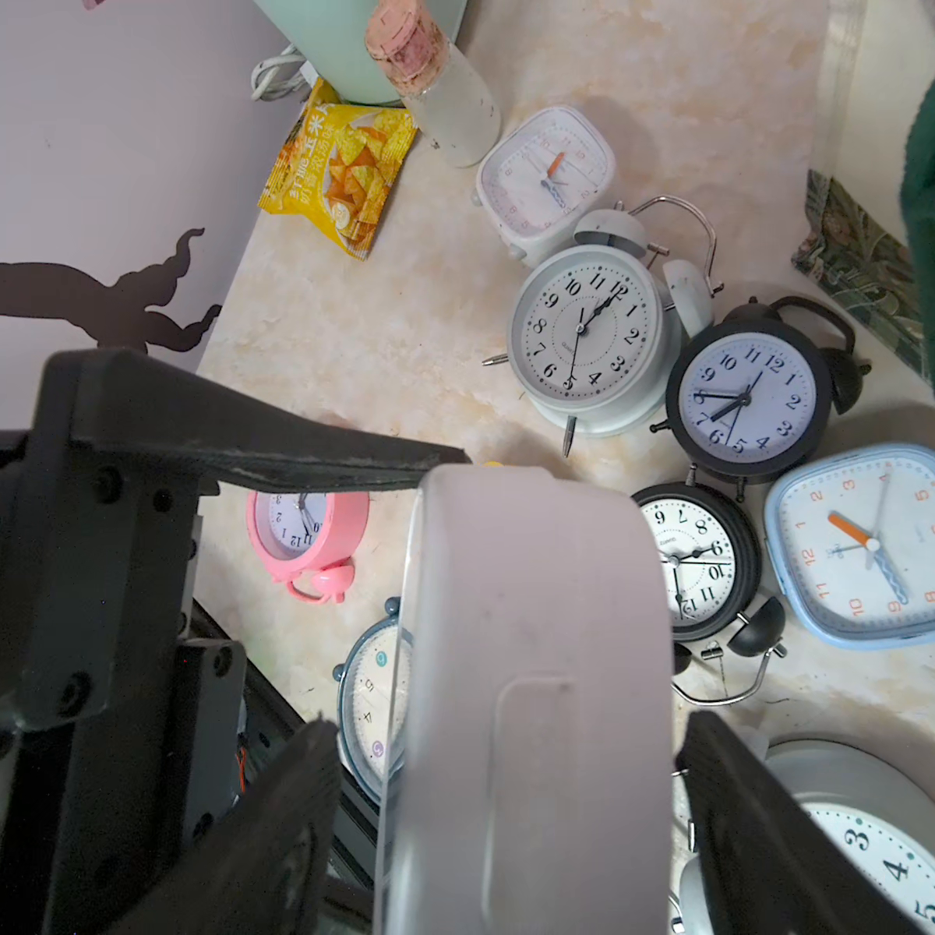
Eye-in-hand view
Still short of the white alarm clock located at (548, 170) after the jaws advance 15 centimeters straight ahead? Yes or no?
Yes.
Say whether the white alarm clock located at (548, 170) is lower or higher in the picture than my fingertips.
Higher.
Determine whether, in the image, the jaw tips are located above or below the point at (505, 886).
Above.
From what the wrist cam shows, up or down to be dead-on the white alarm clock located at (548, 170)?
Up.
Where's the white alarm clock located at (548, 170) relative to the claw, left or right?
Right.
